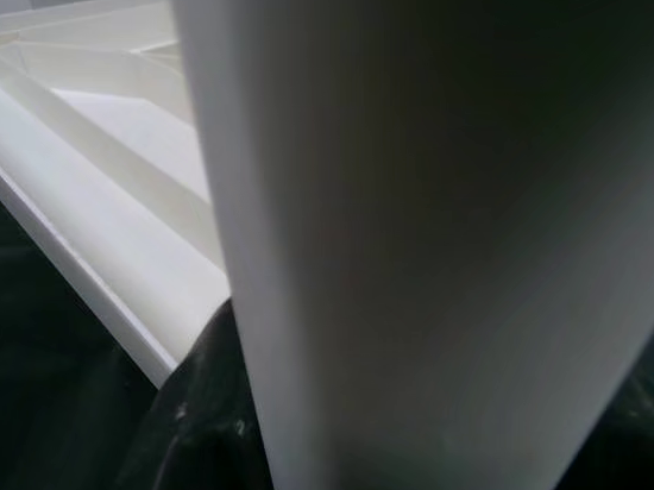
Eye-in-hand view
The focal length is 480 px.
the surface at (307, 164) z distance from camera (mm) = 51
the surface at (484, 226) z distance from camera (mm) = 50
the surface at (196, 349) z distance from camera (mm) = 67
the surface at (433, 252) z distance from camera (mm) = 52
